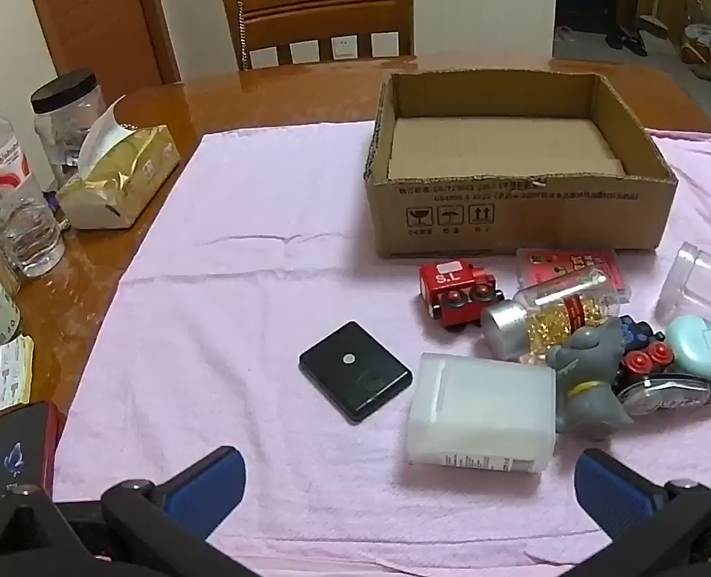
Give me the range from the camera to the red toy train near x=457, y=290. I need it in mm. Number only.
355

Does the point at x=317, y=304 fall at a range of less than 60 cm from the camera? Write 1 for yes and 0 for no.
1

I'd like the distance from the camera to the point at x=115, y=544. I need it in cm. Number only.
8.2

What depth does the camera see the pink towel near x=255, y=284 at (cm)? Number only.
42.0

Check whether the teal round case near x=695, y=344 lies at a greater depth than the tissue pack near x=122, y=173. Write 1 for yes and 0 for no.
0

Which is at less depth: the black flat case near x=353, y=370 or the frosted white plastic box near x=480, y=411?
frosted white plastic box

